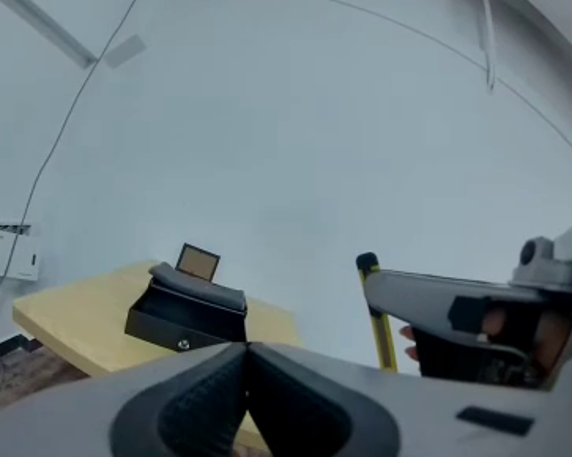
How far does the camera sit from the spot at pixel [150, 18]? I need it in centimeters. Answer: About 76.0 centimeters.
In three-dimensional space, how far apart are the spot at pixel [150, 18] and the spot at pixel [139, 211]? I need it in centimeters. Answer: Best guess: 92.9 centimeters.
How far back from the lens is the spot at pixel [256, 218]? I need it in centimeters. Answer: Roughly 86.7 centimeters.
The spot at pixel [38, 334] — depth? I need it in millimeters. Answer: The spot at pixel [38, 334] sits about 248 millimeters away.
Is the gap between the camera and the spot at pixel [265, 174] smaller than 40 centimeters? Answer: no
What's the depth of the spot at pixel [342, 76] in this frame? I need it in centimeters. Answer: It's about 87.8 centimeters away.
